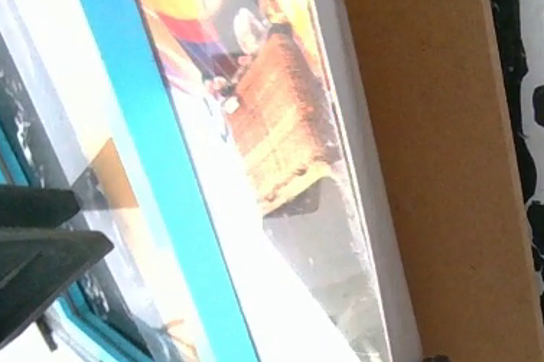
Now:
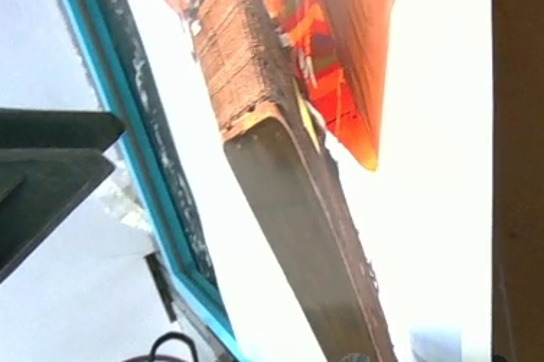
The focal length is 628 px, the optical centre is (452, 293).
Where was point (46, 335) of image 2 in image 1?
out of view
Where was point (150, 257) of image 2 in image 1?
hidden
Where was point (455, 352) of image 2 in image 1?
out of view
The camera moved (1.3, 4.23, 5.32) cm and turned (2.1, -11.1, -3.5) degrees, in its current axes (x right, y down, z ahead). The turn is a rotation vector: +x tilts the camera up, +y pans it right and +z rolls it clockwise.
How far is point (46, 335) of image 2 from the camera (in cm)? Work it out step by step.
Match in image 1: out of view, so can't triangulate
Depth ≈ 72.3 cm
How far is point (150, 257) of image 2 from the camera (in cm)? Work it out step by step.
Match in image 1: hidden, so can't triangulate
Depth ≈ 76.8 cm
